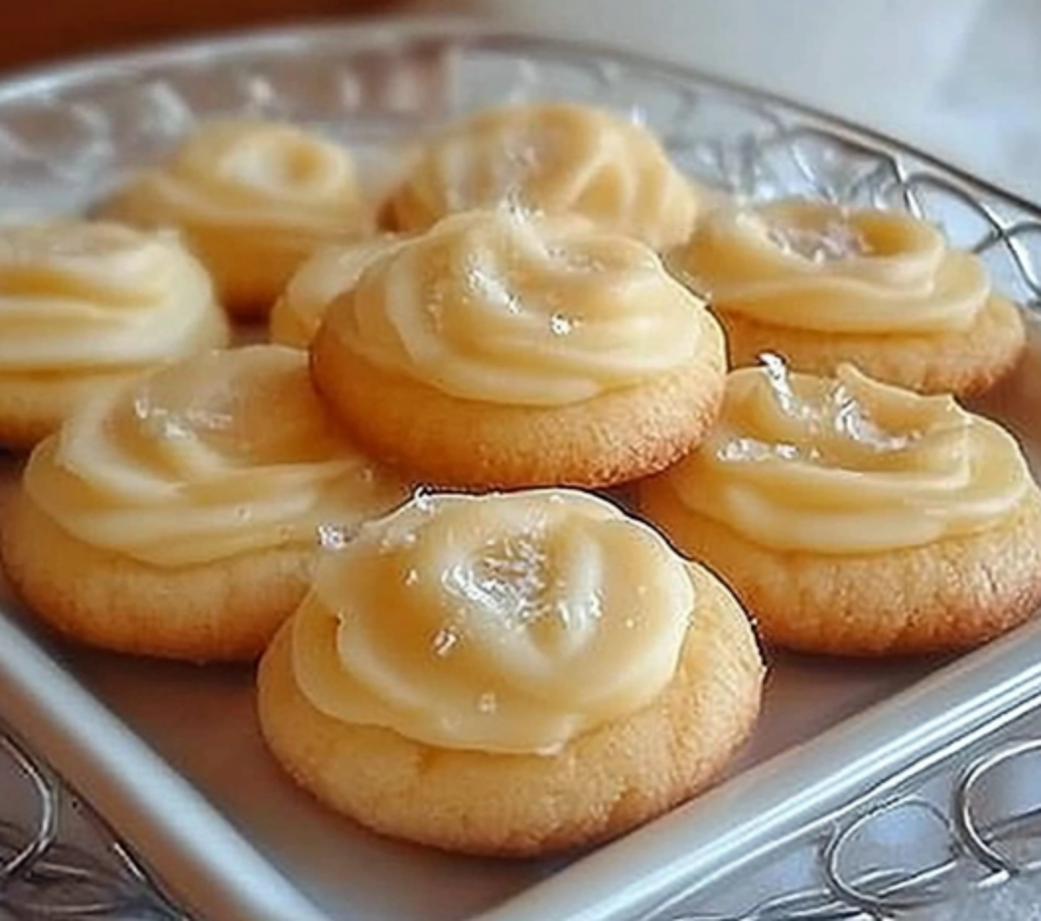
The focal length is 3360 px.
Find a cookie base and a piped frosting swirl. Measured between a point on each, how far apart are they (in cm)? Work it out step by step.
Cookie base: at (531, 783), depth ≈ 39.5 cm
Piped frosting swirl: at (493, 620), depth ≈ 39.9 cm
Offset across the image ≈ 2.0 cm
Depth offset = 39.9 - 39.5 = 0.4 cm
Distance = sqrt(offset across the image^2 + depth offset^2) = sqrt(2.0^2 + 0.4^2) = 2.0 cm
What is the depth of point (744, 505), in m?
0.44
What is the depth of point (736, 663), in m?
0.41
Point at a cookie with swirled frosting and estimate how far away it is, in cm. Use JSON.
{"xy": [507, 675], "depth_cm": 39.4}
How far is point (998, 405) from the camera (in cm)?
49.4
